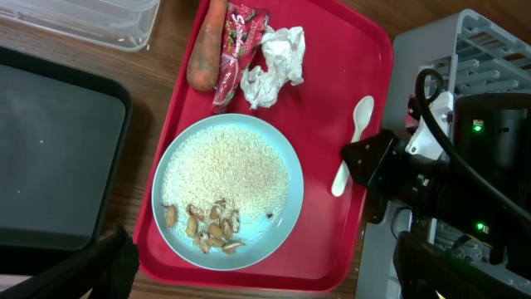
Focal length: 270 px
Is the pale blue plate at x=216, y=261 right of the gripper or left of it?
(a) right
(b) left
(b)
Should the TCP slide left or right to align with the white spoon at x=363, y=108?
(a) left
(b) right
(b)
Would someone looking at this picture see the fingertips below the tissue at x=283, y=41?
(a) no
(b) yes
(b)
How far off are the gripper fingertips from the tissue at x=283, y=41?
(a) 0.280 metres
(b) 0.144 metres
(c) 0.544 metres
(a)
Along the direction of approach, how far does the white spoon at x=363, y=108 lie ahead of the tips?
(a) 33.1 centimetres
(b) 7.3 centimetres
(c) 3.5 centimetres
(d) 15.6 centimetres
(a)
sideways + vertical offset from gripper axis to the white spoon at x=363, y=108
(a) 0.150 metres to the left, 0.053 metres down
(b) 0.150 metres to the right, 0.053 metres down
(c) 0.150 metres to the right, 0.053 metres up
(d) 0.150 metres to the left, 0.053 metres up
(b)
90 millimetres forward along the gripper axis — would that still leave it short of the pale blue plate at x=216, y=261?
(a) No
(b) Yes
(b)
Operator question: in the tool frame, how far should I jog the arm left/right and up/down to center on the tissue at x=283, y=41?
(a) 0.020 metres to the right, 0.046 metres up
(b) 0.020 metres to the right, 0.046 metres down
(a)
